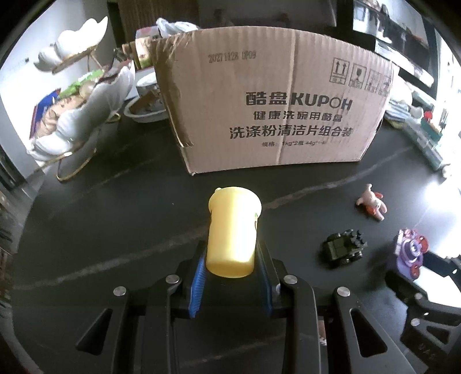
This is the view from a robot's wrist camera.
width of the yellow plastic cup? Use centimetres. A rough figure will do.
3 cm
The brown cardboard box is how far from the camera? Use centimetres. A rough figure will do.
12 cm
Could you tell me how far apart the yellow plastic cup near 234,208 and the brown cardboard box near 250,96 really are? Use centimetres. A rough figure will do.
9 cm
